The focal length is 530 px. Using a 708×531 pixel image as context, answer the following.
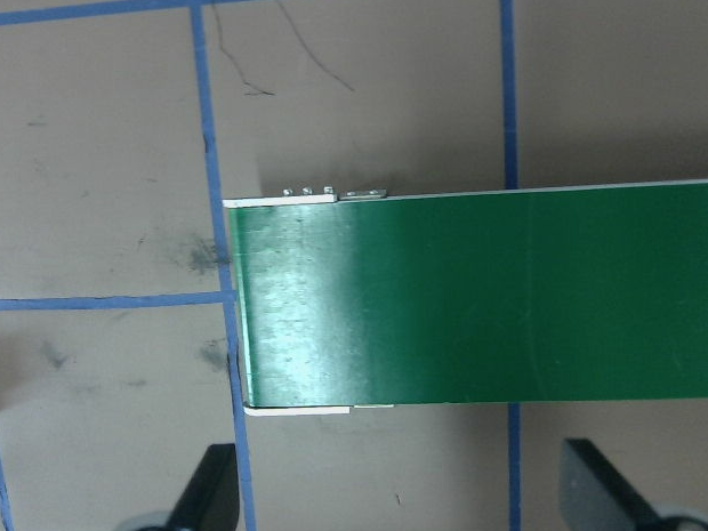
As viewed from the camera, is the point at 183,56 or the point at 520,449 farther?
the point at 520,449

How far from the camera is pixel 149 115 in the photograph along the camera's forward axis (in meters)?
0.435

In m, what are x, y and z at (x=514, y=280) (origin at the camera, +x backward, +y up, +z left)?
(-0.368, -0.010, -0.112)

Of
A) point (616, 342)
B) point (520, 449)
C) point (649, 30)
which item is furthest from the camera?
point (520, 449)

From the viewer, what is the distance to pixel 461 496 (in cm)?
47.2

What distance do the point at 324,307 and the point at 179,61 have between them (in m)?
0.234

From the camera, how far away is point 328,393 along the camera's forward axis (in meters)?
0.387

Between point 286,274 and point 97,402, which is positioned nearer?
point 286,274

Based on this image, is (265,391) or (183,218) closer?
(265,391)

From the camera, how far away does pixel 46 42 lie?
0.431m

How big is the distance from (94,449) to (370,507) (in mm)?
262

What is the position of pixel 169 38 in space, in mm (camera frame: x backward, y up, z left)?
(-423, 183, 148)

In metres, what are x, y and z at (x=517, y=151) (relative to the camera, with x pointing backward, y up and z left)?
(-0.418, 0.091, -0.130)

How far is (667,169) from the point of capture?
1.350ft

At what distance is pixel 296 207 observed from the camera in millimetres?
369

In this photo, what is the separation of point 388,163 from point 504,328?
0.519 feet

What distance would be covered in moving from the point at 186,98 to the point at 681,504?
0.545 meters

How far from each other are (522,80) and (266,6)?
0.208 m

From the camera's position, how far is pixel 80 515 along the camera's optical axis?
0.506m

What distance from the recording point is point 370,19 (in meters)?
0.409

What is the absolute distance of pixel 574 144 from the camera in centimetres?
41.3

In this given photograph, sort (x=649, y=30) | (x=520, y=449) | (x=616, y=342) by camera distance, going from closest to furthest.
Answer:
(x=616, y=342)
(x=649, y=30)
(x=520, y=449)

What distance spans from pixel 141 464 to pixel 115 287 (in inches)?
6.63
